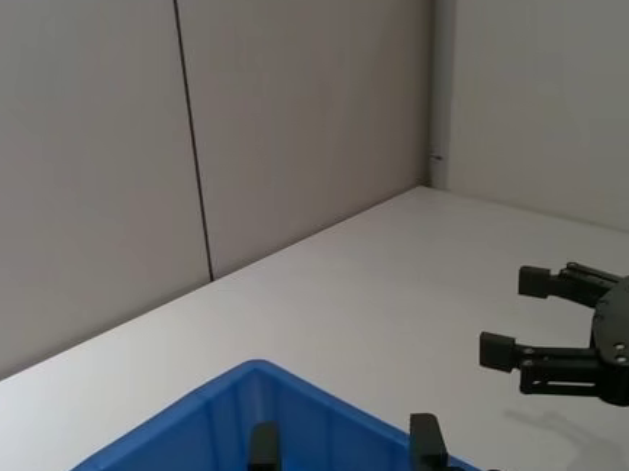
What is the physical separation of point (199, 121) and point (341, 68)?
0.23m

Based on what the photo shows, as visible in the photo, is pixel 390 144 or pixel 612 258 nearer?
pixel 612 258

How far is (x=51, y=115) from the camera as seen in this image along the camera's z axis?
1.534ft

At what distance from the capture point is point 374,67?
0.77m

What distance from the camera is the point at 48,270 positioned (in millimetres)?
497

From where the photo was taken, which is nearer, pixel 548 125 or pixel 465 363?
pixel 465 363

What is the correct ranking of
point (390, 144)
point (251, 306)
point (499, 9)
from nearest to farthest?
1. point (251, 306)
2. point (499, 9)
3. point (390, 144)

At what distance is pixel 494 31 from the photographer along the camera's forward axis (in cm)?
76.5

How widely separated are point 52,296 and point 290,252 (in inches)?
11.13

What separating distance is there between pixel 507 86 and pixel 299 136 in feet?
0.99

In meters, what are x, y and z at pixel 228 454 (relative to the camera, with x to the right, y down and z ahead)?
(-0.057, 0.145, 0.373)

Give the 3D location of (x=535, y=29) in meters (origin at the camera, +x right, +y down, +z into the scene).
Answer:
(0.282, -0.262, 0.731)

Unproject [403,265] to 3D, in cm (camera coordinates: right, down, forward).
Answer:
(10.4, 3.6, 67.0)

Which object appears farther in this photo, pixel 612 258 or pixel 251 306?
pixel 612 258

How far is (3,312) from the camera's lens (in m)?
0.47

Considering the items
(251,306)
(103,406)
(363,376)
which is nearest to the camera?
(103,406)

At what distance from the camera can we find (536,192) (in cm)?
79.2

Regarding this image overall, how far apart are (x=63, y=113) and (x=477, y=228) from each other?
52.3cm

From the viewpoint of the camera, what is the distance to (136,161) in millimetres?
539

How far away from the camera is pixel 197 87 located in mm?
571

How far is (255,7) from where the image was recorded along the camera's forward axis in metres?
0.60

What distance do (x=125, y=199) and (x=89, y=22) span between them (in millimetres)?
156

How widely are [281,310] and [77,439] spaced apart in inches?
9.03
